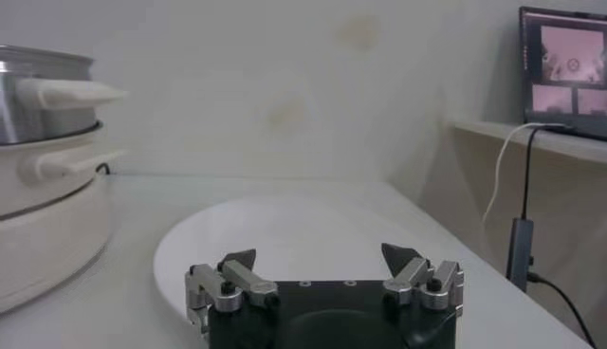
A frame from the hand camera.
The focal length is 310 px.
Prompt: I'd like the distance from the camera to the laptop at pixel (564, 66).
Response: Around 677 millimeters.

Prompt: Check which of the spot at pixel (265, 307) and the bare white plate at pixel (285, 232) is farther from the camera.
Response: The bare white plate at pixel (285, 232).

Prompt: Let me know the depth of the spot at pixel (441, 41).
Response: Around 699 millimeters.

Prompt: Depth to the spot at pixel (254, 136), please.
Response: Around 690 millimeters.

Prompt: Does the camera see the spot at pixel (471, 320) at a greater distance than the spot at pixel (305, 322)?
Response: Yes.

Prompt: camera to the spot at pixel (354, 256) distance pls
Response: Around 398 millimeters.

